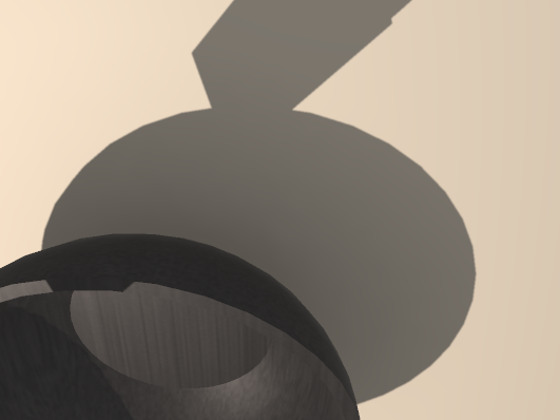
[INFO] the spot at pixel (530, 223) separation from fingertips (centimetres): 8
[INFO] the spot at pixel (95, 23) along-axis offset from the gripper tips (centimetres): 5
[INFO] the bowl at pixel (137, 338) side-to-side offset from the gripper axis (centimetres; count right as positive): -5
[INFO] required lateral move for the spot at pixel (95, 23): left
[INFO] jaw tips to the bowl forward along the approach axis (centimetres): 7
